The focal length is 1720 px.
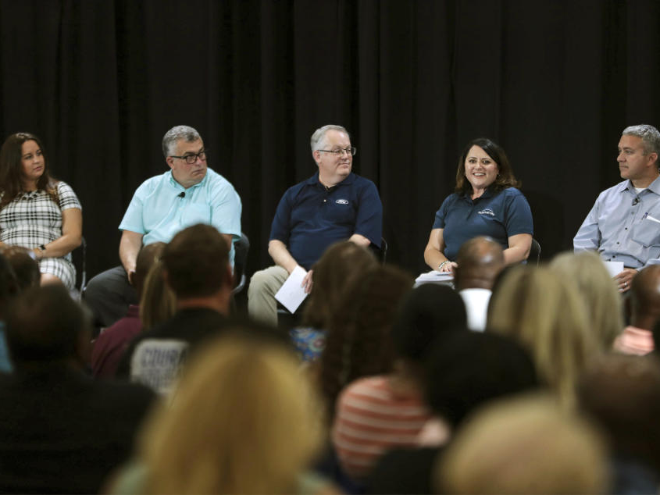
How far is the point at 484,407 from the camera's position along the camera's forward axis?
2.42 metres

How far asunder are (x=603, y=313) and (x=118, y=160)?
741 cm

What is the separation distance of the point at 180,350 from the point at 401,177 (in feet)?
22.8

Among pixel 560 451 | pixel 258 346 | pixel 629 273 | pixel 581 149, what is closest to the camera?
pixel 560 451

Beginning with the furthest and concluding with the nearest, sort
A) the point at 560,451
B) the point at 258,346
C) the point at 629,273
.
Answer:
the point at 629,273 > the point at 258,346 > the point at 560,451

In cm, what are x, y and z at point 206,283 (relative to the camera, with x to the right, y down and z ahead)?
(-31, 9, 438)

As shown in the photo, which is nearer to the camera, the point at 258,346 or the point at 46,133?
the point at 258,346

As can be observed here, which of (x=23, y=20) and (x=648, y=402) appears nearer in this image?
(x=648, y=402)

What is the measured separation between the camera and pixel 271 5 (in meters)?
11.1

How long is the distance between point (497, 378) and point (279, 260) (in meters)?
6.94

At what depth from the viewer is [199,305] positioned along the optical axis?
435 cm

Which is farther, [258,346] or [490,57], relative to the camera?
[490,57]

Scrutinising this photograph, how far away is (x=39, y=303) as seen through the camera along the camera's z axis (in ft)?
10.9

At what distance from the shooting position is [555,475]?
155cm

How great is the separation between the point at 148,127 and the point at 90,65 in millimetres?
573

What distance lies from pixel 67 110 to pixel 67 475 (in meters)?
8.54

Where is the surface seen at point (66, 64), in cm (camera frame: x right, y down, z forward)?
(-177, -123, 1150)

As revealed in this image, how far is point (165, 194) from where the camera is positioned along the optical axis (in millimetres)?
9629

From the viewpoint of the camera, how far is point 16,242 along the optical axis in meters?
9.09

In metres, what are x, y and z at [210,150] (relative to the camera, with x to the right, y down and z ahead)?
(-0.79, -0.65, 11.39)

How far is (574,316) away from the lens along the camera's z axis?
3473mm

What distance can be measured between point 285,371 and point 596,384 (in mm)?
480

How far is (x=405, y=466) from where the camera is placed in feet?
8.16
